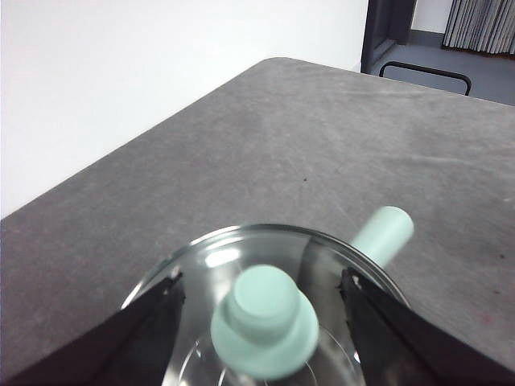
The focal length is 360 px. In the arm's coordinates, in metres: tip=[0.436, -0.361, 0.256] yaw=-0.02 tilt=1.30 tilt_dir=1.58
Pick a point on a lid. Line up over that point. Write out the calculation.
Lid: at (314, 257)
Spot straight below the gripper: (278, 368)
Gap right in the picture ≈ 0.023 m
Gap up in the picture ≈ 0.073 m
Picture right, in the arm's axes = (cos(yaw), sin(yaw)) = (cos(-0.02), sin(-0.02)) = (1.000, -0.020)
Picture up, in the arm's axes = (-sin(yaw), cos(yaw)) = (0.020, 1.000)
Move = gap right · picture right + gap up · picture up = 0.023 · (1.000, -0.020) + 0.073 · (0.020, 1.000) = (0.024, 0.073) m
New position = tip + move = (0.436, -0.361) + (0.024, 0.073) = (0.460, -0.288) m
Distance to move = √(0.024² + 0.073²) = 0.077 m
Lined up to begin with (within 0.02 m)? 0.077 ≥ 0.02, so no
